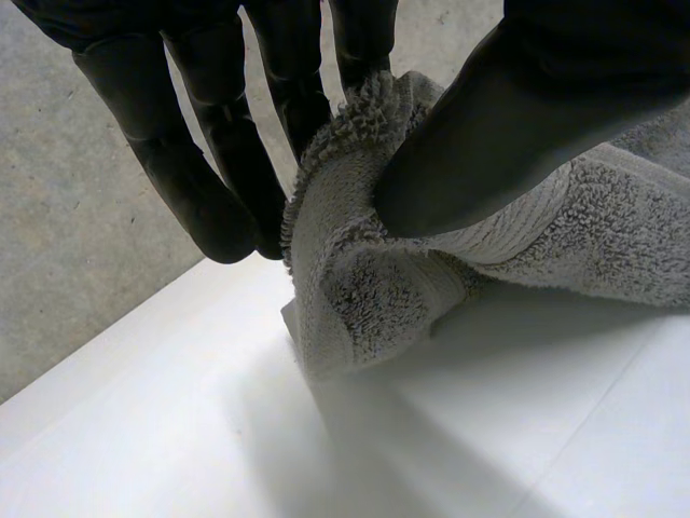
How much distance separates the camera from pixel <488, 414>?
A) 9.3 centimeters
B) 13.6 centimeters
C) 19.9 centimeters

C

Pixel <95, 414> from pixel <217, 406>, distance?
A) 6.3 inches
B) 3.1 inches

A

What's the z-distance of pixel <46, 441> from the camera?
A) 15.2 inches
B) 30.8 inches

A

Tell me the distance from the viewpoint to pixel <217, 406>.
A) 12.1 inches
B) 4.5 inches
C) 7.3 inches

A

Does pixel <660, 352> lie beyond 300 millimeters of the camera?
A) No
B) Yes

A

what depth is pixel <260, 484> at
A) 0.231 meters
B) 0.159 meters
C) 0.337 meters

A

